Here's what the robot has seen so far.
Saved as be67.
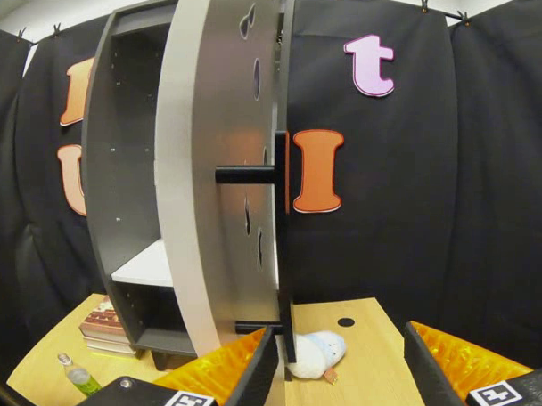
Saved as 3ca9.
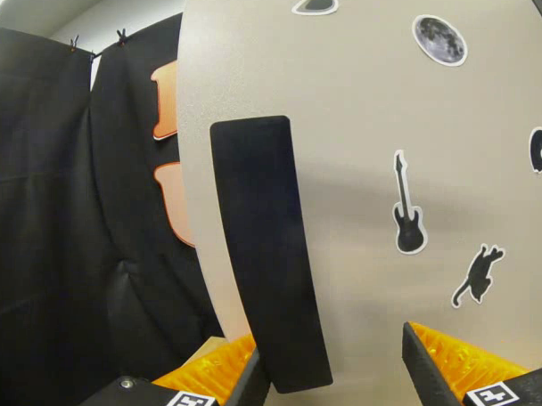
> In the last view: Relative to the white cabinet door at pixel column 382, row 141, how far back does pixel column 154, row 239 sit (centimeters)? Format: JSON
{"result_cm": 27.9}
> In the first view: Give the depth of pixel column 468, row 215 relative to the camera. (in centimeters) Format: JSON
{"result_cm": 35.7}
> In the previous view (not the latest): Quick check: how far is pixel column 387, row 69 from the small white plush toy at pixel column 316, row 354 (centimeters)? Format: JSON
{"result_cm": 43.3}
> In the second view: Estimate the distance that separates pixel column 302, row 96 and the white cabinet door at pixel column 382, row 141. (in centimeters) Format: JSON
{"result_cm": 4.3}
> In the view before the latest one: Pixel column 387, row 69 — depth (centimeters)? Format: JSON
{"result_cm": 35.9}
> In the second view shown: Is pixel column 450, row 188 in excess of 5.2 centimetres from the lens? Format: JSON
{"result": true}
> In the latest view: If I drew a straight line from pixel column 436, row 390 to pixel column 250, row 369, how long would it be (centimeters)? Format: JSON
{"result_cm": 7.2}
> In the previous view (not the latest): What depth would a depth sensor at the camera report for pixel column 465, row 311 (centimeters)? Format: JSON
{"result_cm": 34.8}
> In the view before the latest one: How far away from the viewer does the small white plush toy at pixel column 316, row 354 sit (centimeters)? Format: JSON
{"result_cm": 24.1}
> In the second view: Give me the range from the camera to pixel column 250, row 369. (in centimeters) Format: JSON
{"result_cm": 9.8}
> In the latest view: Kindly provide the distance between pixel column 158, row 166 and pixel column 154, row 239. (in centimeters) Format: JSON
{"result_cm": 11.8}
